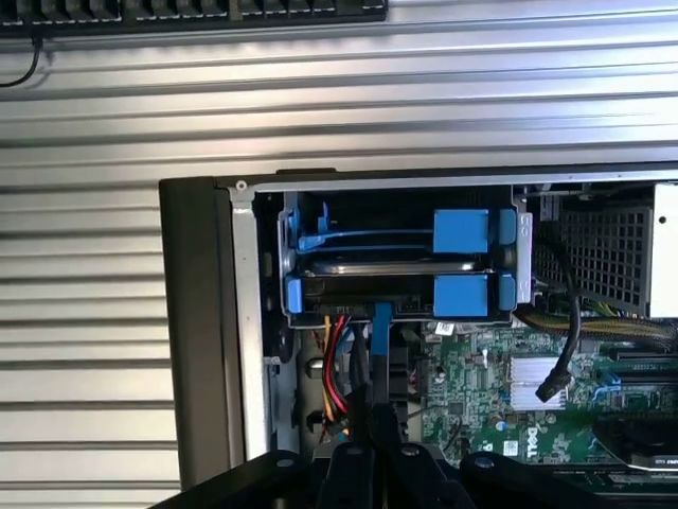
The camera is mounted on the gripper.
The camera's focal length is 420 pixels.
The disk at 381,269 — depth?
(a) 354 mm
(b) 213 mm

b

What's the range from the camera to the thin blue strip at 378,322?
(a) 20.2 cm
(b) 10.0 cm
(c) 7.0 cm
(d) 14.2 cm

a

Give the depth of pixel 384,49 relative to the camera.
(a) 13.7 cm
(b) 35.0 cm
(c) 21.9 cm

b

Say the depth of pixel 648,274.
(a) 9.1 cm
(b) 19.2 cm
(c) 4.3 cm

b

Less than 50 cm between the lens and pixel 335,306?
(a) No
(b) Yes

b

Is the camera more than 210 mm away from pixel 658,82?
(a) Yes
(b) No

a

